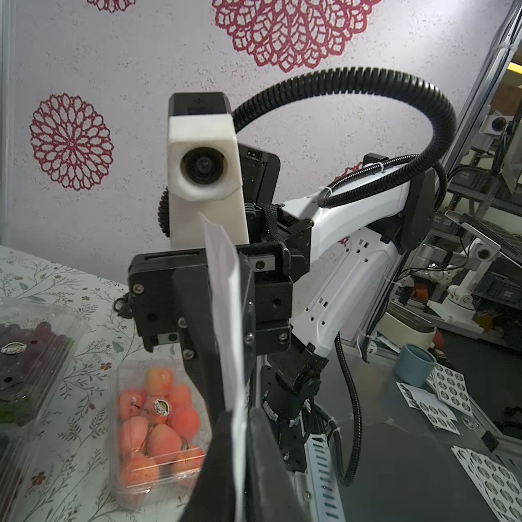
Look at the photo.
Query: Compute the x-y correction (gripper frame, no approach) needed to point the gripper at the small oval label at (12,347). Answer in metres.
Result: Left 0.304 m, down 0.179 m
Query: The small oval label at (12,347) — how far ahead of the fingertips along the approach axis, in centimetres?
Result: 22.5 cm
